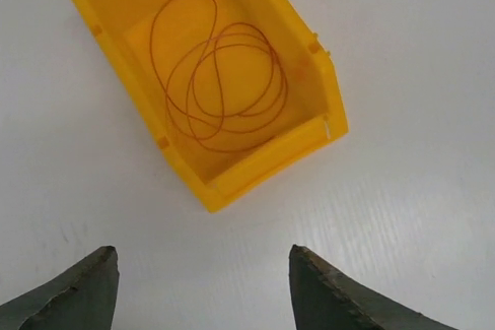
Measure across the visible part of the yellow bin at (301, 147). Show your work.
Actual size ≈ 12.2 cm
Edge pixels: (135, 103), (293, 8)
Size in pixels = √((293 − 135)² + (103 − 8)²) = 184 px
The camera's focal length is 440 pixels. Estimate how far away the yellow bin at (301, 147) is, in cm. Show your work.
Distance from the camera = focal length × actual size / size in pixels = 440 × 12.2 / 184 = 29.2 cm
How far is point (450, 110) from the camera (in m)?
0.344
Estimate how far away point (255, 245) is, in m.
0.366
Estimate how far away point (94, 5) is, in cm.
30.8
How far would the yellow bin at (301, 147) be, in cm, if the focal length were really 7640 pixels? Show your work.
Distance from the camera = focal length × actual size / size in pixels = 7640 × 12.2 / 184 = 506.6 cm
